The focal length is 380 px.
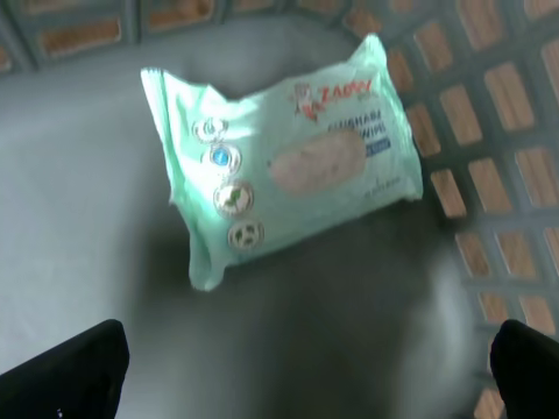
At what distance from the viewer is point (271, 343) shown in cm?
17.0

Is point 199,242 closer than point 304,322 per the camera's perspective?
Yes

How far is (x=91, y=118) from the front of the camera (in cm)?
15.0

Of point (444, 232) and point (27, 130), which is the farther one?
point (444, 232)

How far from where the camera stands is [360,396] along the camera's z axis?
0.183 metres

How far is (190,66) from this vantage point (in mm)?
160

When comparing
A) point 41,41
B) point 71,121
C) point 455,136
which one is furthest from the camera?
point 455,136

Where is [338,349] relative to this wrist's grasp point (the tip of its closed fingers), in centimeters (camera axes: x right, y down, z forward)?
(2.3, 3.4, 8.7)

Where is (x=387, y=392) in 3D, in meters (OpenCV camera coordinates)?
(0.055, 0.093, 0.188)

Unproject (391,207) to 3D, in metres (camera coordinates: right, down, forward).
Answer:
(0.060, -0.001, 0.198)

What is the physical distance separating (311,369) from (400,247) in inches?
3.05

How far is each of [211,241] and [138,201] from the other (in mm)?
37

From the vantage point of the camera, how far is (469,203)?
0.180 m

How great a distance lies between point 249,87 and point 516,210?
131mm

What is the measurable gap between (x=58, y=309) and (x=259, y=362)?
0.269 ft

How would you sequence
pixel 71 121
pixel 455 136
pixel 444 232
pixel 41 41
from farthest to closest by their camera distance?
1. pixel 444 232
2. pixel 455 136
3. pixel 71 121
4. pixel 41 41

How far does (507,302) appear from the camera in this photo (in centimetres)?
18.6

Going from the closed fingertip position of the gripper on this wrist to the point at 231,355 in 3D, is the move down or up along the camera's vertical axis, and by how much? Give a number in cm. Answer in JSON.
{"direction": "down", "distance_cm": 2.9}

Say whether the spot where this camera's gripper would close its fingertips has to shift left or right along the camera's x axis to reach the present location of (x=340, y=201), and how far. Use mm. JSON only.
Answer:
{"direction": "right", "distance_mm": 21}

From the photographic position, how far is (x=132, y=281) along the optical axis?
0.152m

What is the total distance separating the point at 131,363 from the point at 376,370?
0.115 metres

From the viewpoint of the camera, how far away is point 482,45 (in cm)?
14.1

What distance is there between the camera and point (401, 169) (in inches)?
6.68

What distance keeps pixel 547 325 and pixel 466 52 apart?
13.3cm

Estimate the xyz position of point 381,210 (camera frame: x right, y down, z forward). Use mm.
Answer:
(54, 0, 197)

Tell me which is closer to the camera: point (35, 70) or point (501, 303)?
point (35, 70)

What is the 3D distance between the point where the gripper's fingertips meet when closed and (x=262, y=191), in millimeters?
65
